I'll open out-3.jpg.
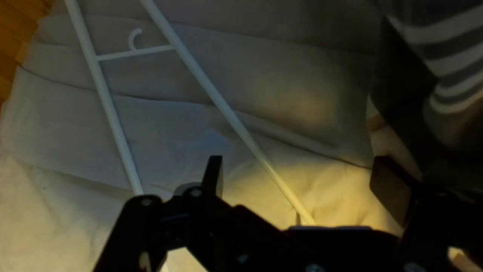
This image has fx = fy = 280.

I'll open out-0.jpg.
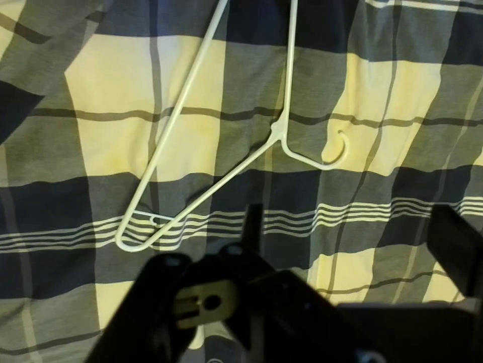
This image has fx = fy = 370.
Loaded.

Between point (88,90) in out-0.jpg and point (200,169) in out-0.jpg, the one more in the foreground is point (88,90) in out-0.jpg.
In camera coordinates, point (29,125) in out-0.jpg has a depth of 37.4 centimetres.
